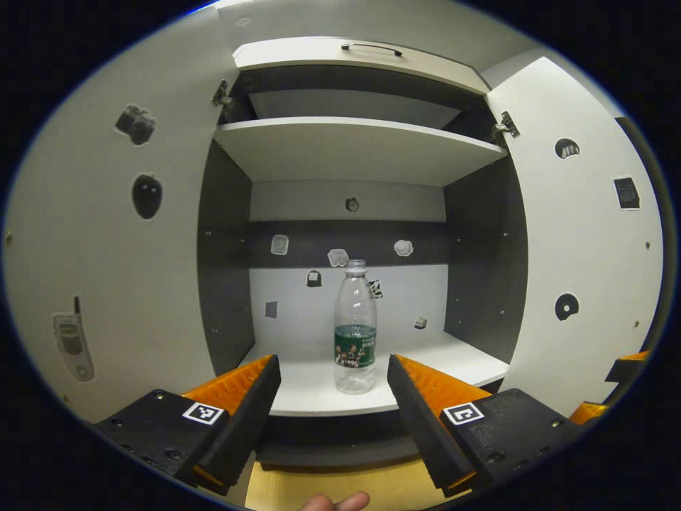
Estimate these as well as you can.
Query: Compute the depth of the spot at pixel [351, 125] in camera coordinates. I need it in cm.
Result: About 29 cm from the camera.
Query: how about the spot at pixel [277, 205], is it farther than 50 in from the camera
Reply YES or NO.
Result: NO
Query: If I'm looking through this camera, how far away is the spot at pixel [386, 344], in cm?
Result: Approximately 50 cm.
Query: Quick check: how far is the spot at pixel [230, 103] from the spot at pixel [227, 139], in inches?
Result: 3 in
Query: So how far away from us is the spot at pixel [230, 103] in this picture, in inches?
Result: That's 10 in.
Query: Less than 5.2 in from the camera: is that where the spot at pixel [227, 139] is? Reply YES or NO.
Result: NO
